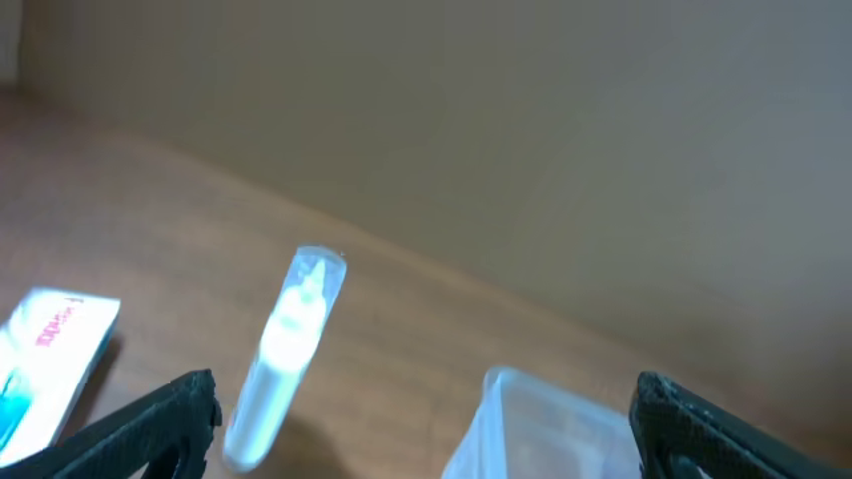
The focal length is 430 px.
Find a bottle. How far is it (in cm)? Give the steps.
Position in the image: (317, 266)
Edges: (258, 350), (305, 369)
Size in pixels = sqrt((305 - 258)^2 + (369 - 350)^2) = 51 px
True size ≈ 2.7 cm
Depth = focal length * true size / size in pixels = 430 * 2.7 / 51 = 22.8 cm
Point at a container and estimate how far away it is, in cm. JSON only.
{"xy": [546, 434], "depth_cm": 30.3}
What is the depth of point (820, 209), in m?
0.576
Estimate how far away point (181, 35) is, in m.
0.526
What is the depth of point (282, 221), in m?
0.547
